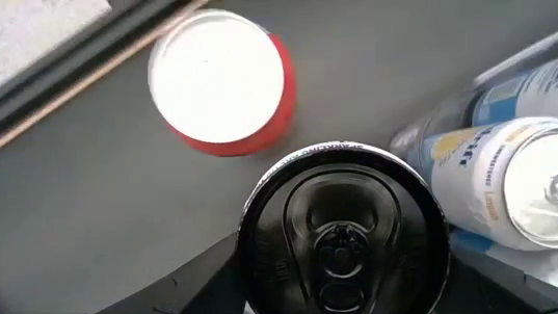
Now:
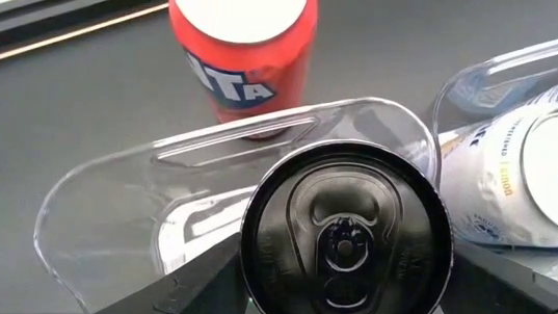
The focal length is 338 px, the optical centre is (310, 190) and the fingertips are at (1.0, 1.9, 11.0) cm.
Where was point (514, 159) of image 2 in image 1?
[497, 189]
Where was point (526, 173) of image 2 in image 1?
[508, 202]
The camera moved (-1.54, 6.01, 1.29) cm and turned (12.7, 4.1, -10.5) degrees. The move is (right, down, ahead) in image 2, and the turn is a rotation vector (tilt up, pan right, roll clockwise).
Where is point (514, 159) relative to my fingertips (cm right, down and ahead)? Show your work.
Same point in image 1: (497, 189)
Lens distortion: small
Without the rotation = (497, 189) rotated by (-12.7, -4.1, 10.5) degrees = (463, 296)
Shift in y = 296 - 159 = 137 px
Pixels from centre = 296 - 190 = 106 px
Depth = (focal length · move down - pixels from centre · move ahead) / shift = (338 · 6.01 - 106 · 1.29) / 137 = (2031.38 - 136.74) / 137 = 1894.64 / 137 = 13.8 cm
Right of the camera = (x - centre x) · depth / focal length = (514 - 310) · 13.8 / 338 = 8.3 cm
Down from the camera = (y - centre y) · depth / focal length = (159 - 190) · 13.8 / 338 = -1.3 cm
From the fingertips = (right, down, depth) - fingertips = (8.3, -1.3, 13.8) - (1.0, 1.9, 11.0) = (7.3, -3.2, 2.8) cm
Would closing now pinch that exact spot? no
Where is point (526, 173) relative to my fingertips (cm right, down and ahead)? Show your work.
Same point in image 1: (508, 202)
Lens distortion: small
Without the rotation = (508, 202) rotated by (-12.7, -4.1, 10.5) degrees = (472, 311)
Shift in y = 311 - 173 = 138 px
Pixels from centre = 311 - 190 = 121 px
Depth = (focal length · move down - pixels from centre · move ahead) / shift = (338 · 6.01 - 121 · 1.29) / 138 = (2031.38 - 156.09) / 138 = 1875.29 / 138 = 13.6 cm
Right of the camera = (x - centre x) · depth / focal length = (526 - 310) · 13.6 / 338 = 8.7 cm
Down from the camera = (y - centre y) · depth / focal length = (173 - 190) · 13.6 / 338 = -0.7 cm
From the fingertips = (right, down, depth) - fingertips = (8.7, -0.7, 13.6) - (1.0, 1.9, 11.0) = (7.7, -2.6, 2.6) cm
Would closing now pinch that exact spot? no
